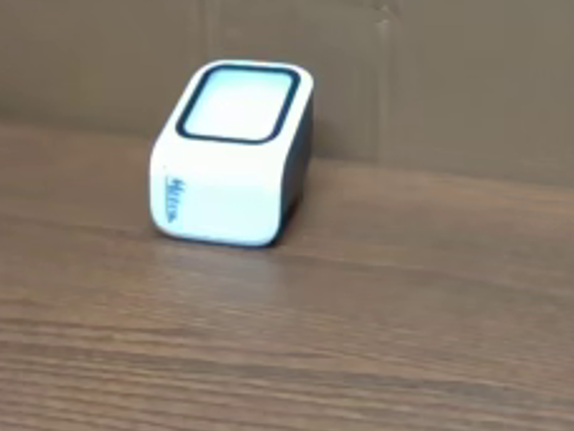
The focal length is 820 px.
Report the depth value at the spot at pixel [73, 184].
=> approximately 24.9 inches
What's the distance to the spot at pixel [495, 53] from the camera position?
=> approximately 23.2 inches
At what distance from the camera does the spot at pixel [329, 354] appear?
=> approximately 16.9 inches
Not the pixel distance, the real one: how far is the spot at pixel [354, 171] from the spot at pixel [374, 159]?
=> approximately 1.1 inches
